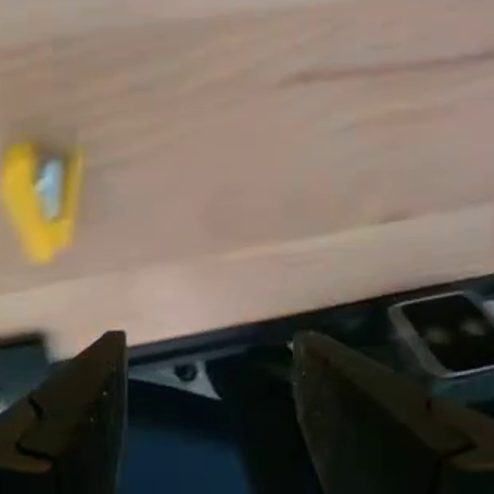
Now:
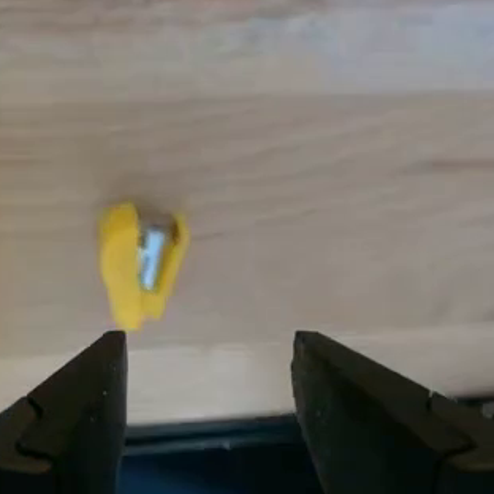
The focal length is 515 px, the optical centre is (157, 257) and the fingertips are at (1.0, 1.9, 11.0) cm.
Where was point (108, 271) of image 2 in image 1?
[15, 211]
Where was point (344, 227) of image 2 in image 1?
[233, 144]
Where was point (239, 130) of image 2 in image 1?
[115, 59]
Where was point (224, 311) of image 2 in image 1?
[137, 237]
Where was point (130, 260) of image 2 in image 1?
[31, 198]
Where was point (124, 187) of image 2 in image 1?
[20, 127]
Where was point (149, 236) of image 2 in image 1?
[46, 171]
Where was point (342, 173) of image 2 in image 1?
[221, 92]
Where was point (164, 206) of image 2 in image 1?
[59, 141]
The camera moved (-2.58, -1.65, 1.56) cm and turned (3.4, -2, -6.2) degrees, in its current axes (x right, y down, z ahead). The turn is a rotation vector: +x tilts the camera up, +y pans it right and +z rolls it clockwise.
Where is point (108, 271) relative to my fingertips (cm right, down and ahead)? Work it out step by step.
In image 1: (15, 211)
Lens distortion: small
Without the rotation = (15, 211) rotated by (-3.4, 2, 6.2) degrees = (39, 228)
Parallax in x = 39 − 108 = -69 px
Pixels from centre = 39 − 157 = -118 px
Depth = (focal length × move right − pixels from centre × move ahead) ÷ parallax = (515 × (-2.58) − (-118) × 1.56) ÷ (-69) = (-1328.7 − (-184.08)) ÷ (-69) = -1144.62 ÷ (-69) = 16.6 cm
Right of the camera = (x − centre x) × depth ÷ focal length = (108 − 157) × 16.6 ÷ 515 = -1.6 cm
Down from the camera = (y − centre y) × depth ÷ focal length = (271 − 257) × 16.6 ÷ 515 = 0.5 cm
From the fingertips = (right, down, depth) − fingertips = (-1.6, 0.5, 16.6) − (1.0, 1.9, 11.0) = (-2.6, -1.4, 5.6) cm
Would the fingertips close on that exact spot? no
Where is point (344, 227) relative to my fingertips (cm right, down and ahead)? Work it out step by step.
In image 1: (233, 144)
Lens distortion: small
Without the rotation = (233, 144) rotated by (-3.4, 2, 6.2) degrees = (261, 185)
Parallax in x = 261 − 344 = -83 px
Pixels from centre = 261 − 157 = 104 px
Depth = (focal length × move right − pixels from centre × move ahead) ÷ parallax = (515 × (-2.58) − 104 × 1.56) ÷ (-83) = (-1328.7 − 162.24) ÷ (-83) = -1490.94 ÷ (-83) = 18.0 cm
Right of the camera = (x − centre x) × depth ÷ focal length = (344 − 157) × 18.0 ÷ 515 = 6.5 cm
Down from the camera = (y − centre y) × depth ÷ focal length = (227 − 257) × 18.0 ÷ 515 = -1.0 cm
From the fingertips = (right, down, depth) − fingertips = (6.5, -1.0, 18.0) − (1.0, 1.9, 11.0) = (5.5, -2.9, 7.0) cm
Would the fingertips close on that exact spot? no
